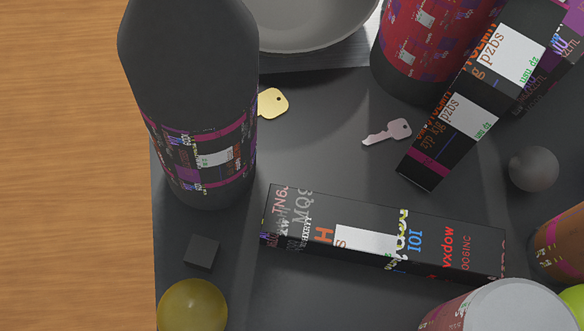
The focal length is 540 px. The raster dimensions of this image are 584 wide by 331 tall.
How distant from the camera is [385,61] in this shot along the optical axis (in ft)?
1.56

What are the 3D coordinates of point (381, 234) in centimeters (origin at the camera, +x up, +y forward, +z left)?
(-5.2, 40.8, -6.7)

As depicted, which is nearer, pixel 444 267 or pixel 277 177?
pixel 444 267

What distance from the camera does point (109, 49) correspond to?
1300mm

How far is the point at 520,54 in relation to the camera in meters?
0.33

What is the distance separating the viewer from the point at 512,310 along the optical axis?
32.5 centimetres

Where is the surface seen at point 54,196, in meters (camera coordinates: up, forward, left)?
(-0.067, 1.153, 0.507)

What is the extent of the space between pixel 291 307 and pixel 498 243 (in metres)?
0.17

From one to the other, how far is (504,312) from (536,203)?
181mm

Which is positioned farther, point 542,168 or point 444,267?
point 542,168

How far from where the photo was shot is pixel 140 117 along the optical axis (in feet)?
4.06

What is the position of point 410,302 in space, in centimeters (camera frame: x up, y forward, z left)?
(-10.9, 43.2, -9.5)

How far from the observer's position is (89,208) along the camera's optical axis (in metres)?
1.15

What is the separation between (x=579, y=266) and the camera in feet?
1.30

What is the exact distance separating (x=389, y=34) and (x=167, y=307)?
0.907 ft

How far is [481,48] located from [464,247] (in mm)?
156

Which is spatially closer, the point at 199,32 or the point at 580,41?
the point at 199,32

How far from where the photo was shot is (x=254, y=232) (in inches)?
17.49

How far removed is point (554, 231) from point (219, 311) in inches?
10.21

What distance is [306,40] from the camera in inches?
20.14

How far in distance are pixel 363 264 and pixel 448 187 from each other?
0.10 m

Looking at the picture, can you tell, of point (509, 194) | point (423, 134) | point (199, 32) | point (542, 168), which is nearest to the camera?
point (199, 32)

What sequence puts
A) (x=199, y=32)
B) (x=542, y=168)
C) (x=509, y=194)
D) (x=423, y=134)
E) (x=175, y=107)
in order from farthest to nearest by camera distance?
(x=509, y=194) → (x=542, y=168) → (x=423, y=134) → (x=175, y=107) → (x=199, y=32)
